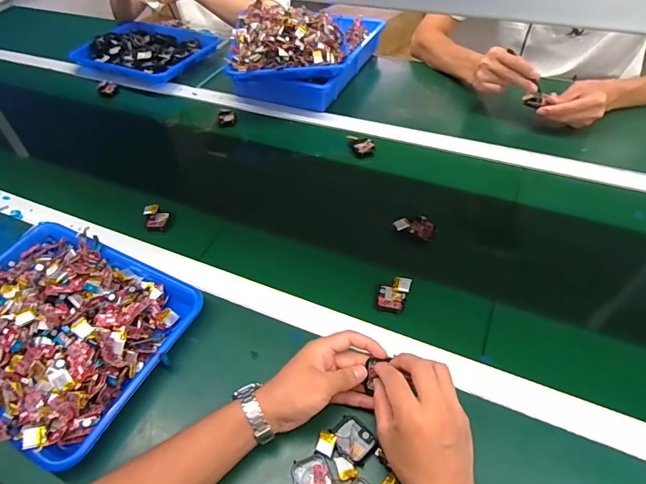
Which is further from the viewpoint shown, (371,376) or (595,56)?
(595,56)

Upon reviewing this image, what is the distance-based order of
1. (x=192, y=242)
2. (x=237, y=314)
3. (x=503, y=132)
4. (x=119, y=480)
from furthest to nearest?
(x=503, y=132) > (x=192, y=242) > (x=237, y=314) > (x=119, y=480)

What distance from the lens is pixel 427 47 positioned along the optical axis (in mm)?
938

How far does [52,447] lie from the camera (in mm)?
396

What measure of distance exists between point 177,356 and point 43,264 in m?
0.24

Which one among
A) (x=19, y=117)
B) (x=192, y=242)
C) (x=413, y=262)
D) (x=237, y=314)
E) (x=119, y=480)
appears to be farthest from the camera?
(x=19, y=117)

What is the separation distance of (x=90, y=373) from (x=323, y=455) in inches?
10.62

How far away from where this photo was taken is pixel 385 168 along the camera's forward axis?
74.9 cm

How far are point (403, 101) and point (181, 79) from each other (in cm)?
50.1

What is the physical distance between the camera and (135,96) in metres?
0.96

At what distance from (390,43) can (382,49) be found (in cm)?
5.8

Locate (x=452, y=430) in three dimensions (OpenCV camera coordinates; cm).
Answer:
(10.9, 16.1, 34.3)

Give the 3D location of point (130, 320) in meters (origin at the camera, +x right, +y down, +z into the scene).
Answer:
(-0.241, 0.098, 0.486)

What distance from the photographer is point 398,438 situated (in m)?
0.35

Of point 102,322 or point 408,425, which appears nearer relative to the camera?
point 408,425

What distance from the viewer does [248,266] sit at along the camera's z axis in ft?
1.95

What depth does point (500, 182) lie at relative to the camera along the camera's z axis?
71.3 centimetres

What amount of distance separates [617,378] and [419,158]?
44.0 centimetres

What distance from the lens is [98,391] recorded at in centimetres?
42.7

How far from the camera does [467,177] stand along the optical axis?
0.73 meters

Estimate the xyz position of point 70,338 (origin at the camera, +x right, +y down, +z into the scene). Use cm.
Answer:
(-29.8, 11.4, 45.5)

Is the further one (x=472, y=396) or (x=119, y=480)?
(x=472, y=396)

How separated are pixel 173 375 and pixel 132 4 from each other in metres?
1.02
